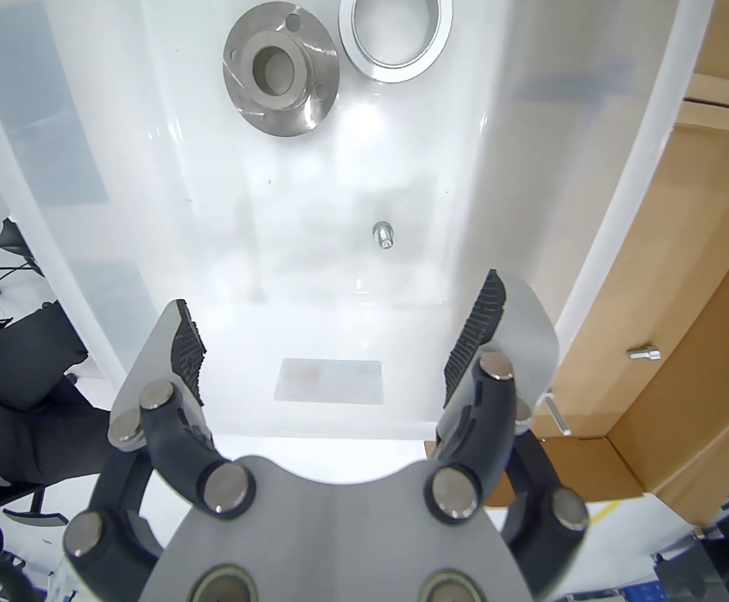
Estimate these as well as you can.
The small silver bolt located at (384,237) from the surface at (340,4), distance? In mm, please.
Approximately 110 millimeters.
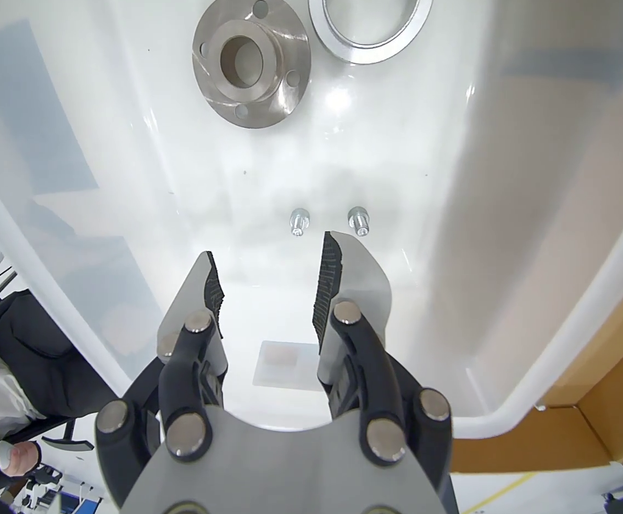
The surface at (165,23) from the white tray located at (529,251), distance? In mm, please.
Approximately 190 millimeters.
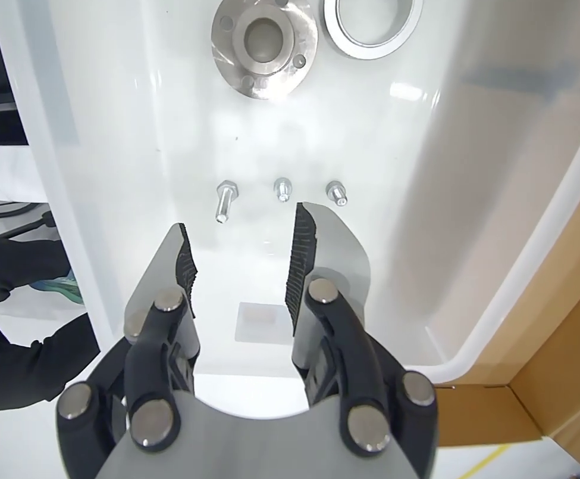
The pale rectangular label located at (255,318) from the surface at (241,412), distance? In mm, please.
Approximately 270 millimeters.
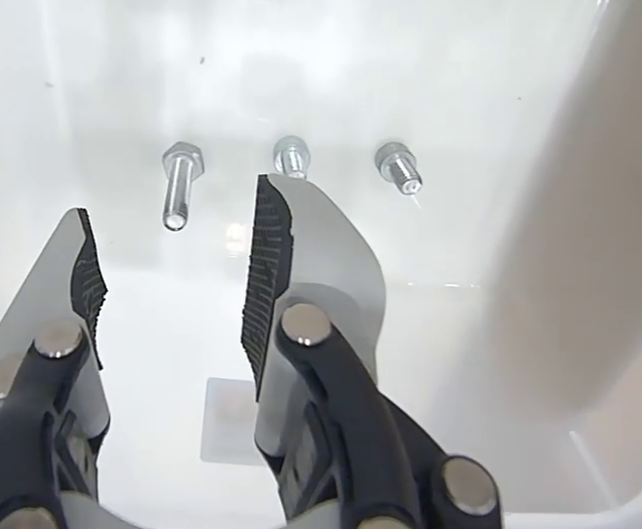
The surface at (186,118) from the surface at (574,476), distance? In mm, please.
Approximately 167 millimeters.
